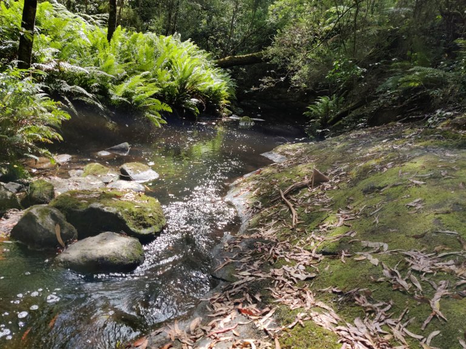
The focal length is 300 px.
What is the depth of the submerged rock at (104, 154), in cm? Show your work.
Edges: (96, 153), (111, 153)
Physical size ≈ 35.2 cm
Size in the image = 111 - 96 = 15 px
Distance = focal length · physical size / size in the image = 300 · 35.2 / 15 = 704.0 cm
